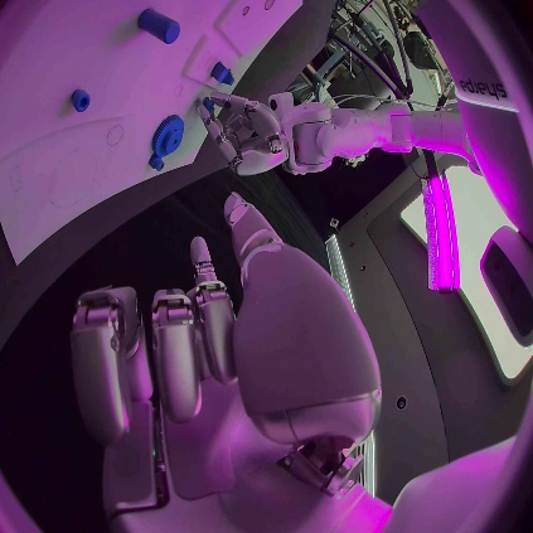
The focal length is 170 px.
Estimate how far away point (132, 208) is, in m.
0.305
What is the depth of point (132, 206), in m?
0.299
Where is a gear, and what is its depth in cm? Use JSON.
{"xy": [166, 135], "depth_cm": 21.6}
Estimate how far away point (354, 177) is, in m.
2.178
